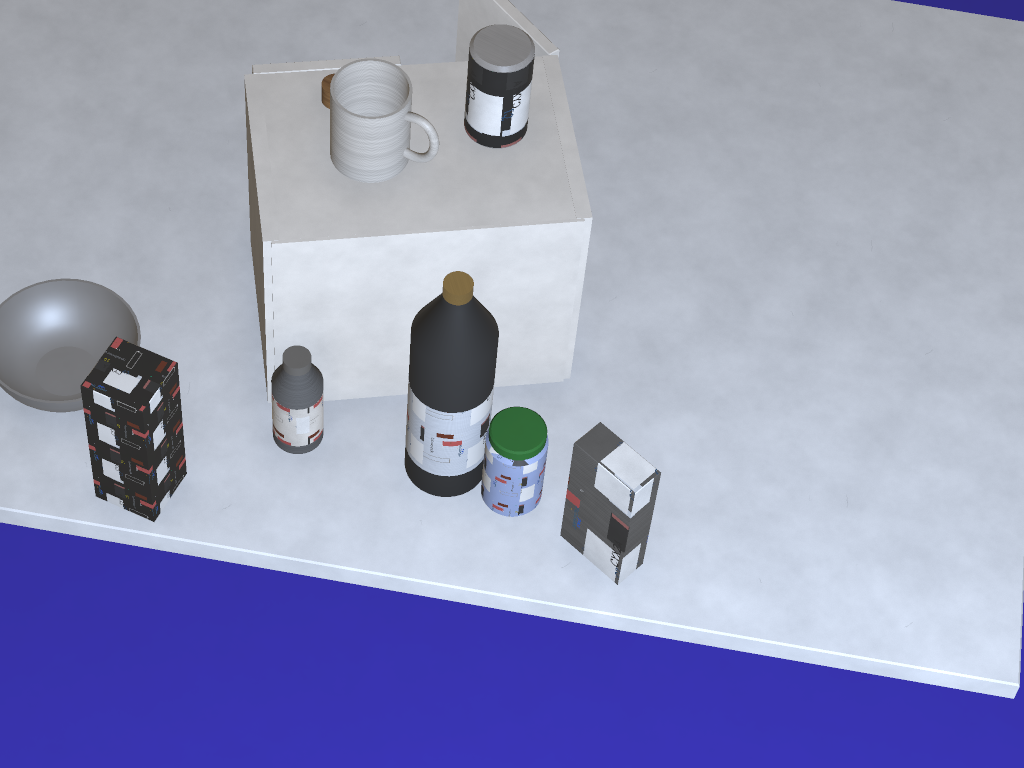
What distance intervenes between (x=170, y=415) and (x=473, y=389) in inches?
12.18

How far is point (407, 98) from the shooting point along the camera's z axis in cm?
238.9

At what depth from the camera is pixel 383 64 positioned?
95.23 inches

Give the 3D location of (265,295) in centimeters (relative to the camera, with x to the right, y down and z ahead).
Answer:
(-25.3, -9.1, 246.4)

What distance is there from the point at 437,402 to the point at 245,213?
470 millimetres

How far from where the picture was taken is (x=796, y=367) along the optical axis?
2.691m

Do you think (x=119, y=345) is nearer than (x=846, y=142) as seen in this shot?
Yes

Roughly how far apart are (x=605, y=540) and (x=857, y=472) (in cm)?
32.0

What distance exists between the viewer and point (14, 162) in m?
2.795

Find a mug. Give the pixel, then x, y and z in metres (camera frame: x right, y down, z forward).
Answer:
(374, 121), at (-0.136, -0.259, 2.374)

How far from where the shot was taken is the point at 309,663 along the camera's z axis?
3213mm

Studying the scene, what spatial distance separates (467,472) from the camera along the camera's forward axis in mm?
2533

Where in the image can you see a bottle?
[297, 402]

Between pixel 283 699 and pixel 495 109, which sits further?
pixel 283 699

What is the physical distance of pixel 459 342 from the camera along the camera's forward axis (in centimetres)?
236.1

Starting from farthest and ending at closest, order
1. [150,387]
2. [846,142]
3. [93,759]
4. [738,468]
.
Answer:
[93,759] → [846,142] → [738,468] → [150,387]

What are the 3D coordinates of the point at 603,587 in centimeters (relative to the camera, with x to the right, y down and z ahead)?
(9.5, 21.2, 250.6)

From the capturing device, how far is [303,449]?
8.447 feet

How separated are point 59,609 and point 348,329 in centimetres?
91.0
